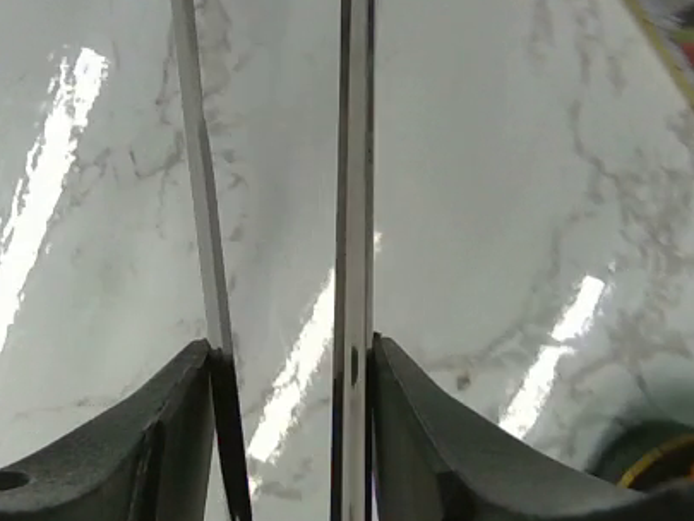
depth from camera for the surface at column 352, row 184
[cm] 20.3 cm
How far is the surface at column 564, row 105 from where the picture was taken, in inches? 8.3 in
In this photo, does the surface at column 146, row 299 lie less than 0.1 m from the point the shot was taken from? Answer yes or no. No
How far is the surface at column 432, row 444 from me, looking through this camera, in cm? 8.8 cm
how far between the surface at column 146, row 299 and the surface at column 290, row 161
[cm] 6.0 cm
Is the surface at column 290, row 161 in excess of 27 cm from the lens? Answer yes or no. No
